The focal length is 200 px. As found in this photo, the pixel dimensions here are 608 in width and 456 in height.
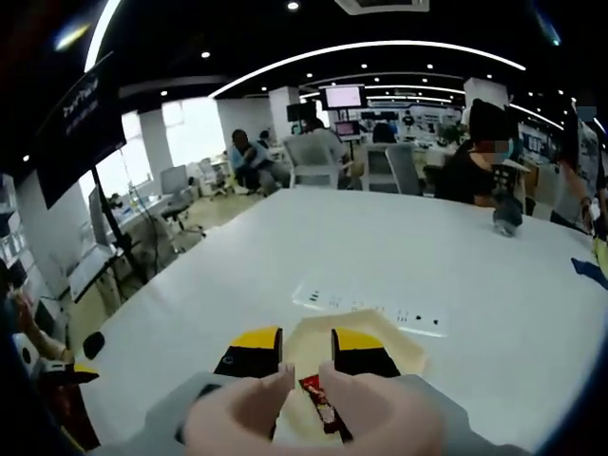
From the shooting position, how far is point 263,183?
7.686 ft

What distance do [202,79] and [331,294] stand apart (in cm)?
484.6

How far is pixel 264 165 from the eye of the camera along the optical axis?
7.983 feet

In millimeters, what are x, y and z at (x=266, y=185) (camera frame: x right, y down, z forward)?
(-496, -599, 2346)

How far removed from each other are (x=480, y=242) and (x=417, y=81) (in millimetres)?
6323

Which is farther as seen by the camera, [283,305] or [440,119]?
[440,119]

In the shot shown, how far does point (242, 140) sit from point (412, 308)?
2538mm

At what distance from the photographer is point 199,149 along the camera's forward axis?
13.935 feet

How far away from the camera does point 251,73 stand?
312.0 cm

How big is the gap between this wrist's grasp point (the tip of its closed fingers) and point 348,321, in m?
0.188

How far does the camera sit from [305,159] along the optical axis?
1.703m

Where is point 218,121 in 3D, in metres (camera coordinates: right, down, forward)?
(-2.428, -3.134, 4.486)

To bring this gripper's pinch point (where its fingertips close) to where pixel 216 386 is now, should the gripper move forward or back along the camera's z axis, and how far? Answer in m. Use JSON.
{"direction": "back", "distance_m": 0.084}

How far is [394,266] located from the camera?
1.336 ft

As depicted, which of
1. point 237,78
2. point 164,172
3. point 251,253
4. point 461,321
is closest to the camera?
point 461,321

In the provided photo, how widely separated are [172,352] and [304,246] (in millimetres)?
410

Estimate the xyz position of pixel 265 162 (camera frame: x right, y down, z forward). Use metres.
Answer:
(-0.542, -0.935, 2.442)

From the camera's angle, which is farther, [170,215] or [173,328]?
[170,215]

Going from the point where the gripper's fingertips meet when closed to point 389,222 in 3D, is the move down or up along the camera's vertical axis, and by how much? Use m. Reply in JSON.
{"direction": "up", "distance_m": 0.093}

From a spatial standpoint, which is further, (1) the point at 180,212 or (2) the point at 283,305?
(1) the point at 180,212

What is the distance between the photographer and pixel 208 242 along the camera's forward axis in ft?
2.084

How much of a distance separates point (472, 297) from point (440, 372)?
176mm

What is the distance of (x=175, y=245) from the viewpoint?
2137mm

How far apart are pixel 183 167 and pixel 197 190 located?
1994 mm

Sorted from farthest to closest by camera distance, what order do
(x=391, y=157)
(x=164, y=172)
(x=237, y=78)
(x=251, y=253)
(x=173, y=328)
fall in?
(x=237, y=78) > (x=164, y=172) > (x=391, y=157) > (x=251, y=253) > (x=173, y=328)

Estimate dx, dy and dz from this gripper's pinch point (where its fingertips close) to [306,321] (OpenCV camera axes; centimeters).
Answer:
(-1.3, 7.8, 16.3)

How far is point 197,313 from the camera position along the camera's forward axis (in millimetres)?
360
